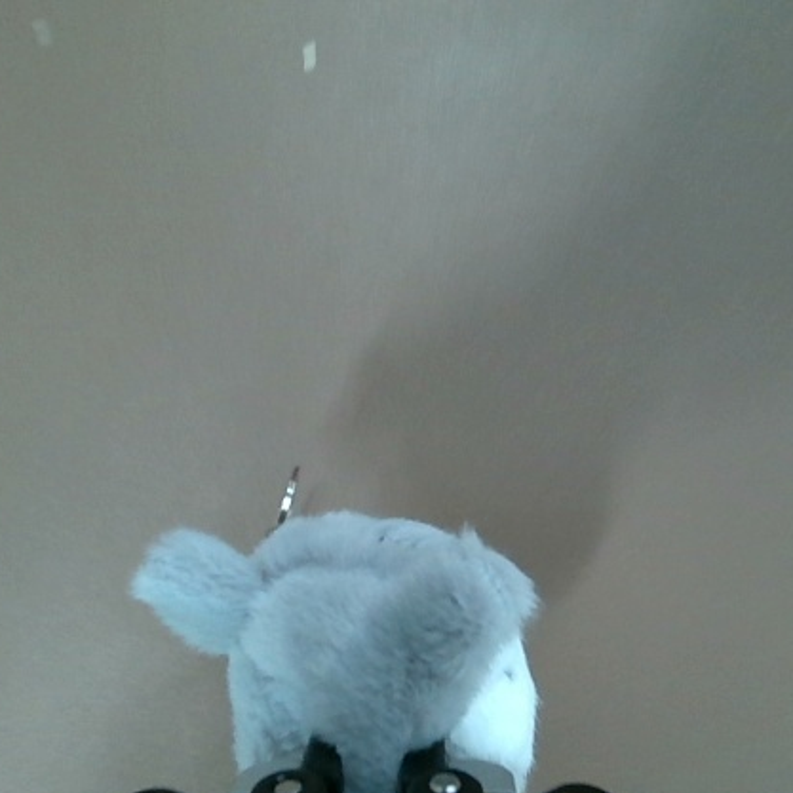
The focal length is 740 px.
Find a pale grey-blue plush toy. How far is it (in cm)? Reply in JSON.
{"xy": [366, 632], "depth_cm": 13.4}
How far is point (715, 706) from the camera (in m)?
0.28
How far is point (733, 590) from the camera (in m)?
0.27
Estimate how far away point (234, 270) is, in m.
0.25
